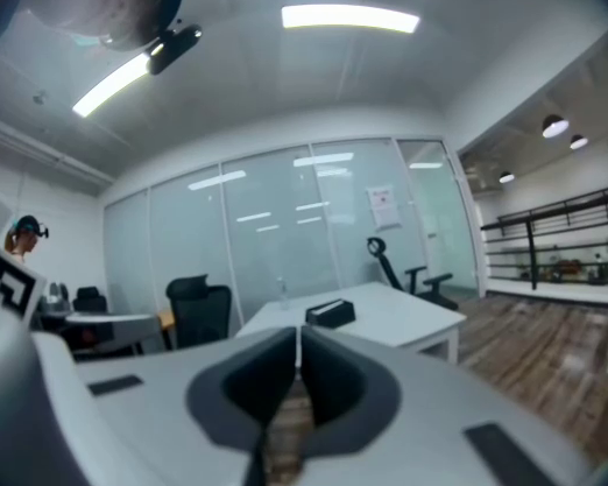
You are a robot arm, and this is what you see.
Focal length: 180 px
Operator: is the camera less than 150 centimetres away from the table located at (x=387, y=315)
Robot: Yes
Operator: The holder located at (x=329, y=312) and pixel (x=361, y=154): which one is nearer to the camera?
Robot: holder located at (x=329, y=312)
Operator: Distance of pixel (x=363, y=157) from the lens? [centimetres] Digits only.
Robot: 192.5
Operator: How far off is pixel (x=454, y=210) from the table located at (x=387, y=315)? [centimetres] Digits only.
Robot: 214.3
